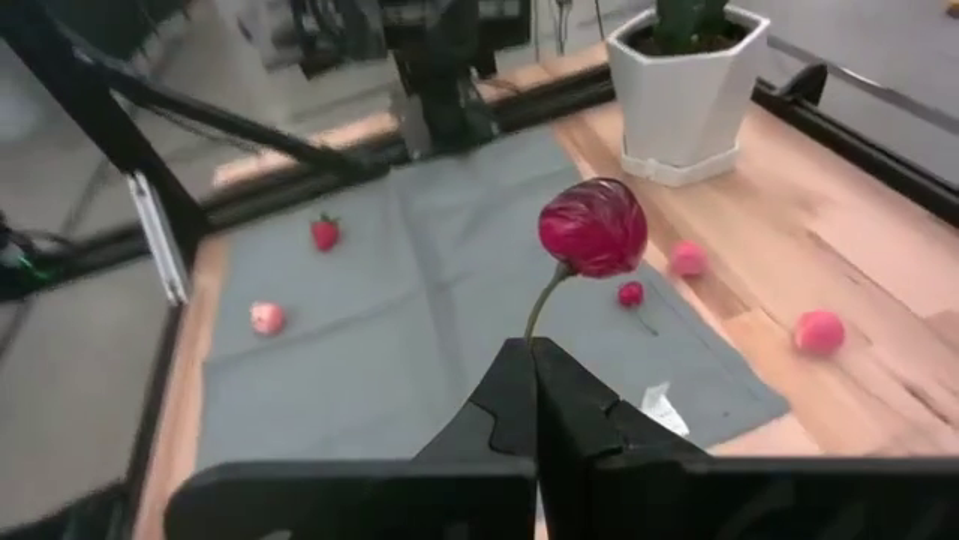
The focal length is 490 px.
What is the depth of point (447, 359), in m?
0.427
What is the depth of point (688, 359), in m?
0.384
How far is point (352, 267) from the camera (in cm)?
53.4
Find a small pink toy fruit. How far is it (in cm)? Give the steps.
Position in the image: (817, 335)
Edges: (819, 311), (819, 354)
Span in pixels = 354 - 311 = 43 px
Physical span ≈ 3.3 cm
Depth = focal length · physical span / span in pixels = 490 · 3.3 / 43 = 37.6 cm
